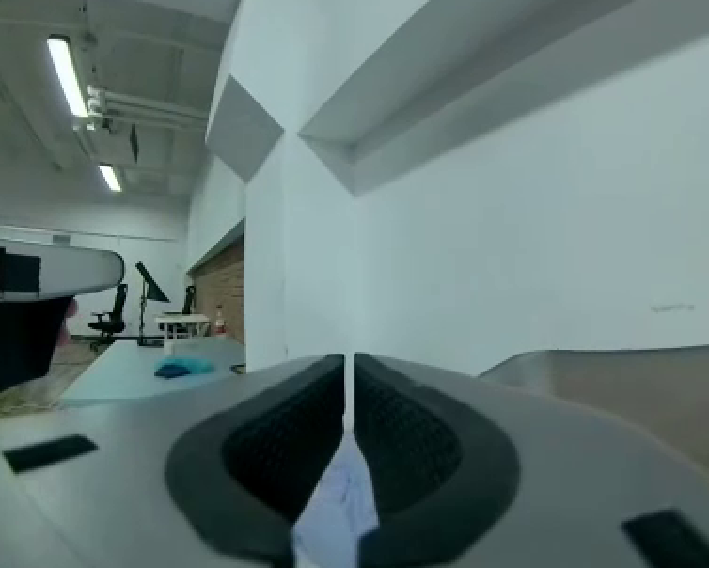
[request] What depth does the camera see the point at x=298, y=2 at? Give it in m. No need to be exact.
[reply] It's roughly 0.60 m from the lens.
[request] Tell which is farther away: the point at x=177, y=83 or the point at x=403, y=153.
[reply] I'd go with the point at x=177, y=83.
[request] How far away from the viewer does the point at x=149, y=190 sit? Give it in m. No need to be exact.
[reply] It's 4.60 m away.
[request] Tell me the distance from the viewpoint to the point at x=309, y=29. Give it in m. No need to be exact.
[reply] 0.54 m, roughly.
